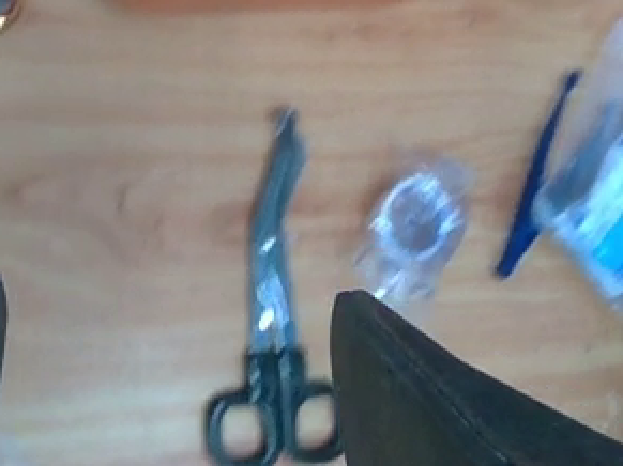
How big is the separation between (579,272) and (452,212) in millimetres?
84

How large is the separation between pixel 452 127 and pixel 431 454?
1.103ft

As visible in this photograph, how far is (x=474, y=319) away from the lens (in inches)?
16.61

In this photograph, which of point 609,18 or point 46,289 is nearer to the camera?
point 46,289

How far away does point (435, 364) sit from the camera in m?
0.113

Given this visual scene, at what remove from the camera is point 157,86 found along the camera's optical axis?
0.361 m

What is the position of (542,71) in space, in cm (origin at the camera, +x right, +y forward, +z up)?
(10.6, 44.8, 7.6)

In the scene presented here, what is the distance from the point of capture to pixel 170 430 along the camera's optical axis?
356 mm

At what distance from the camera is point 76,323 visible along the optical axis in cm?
34.1

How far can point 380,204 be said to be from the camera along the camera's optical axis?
39.4 centimetres

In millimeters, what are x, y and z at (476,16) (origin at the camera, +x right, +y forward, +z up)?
(73, 433, 99)

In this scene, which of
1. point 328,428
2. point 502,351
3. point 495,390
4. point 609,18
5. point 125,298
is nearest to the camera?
point 495,390

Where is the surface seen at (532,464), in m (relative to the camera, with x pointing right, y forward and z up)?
(0.018, 0.084, -0.020)

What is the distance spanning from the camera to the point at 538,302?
43.9 centimetres

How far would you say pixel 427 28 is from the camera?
42.1 cm

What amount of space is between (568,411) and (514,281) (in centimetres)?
6.5

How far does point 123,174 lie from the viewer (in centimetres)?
35.3

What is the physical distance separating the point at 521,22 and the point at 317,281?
161mm

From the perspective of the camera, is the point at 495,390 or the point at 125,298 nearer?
the point at 495,390

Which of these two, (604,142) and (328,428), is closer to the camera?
(328,428)

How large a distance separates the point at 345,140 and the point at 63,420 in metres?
0.164

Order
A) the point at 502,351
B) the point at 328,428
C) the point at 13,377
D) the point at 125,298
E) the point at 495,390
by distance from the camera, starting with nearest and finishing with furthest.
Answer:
the point at 495,390 < the point at 13,377 < the point at 125,298 < the point at 328,428 < the point at 502,351

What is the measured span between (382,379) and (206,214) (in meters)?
0.255
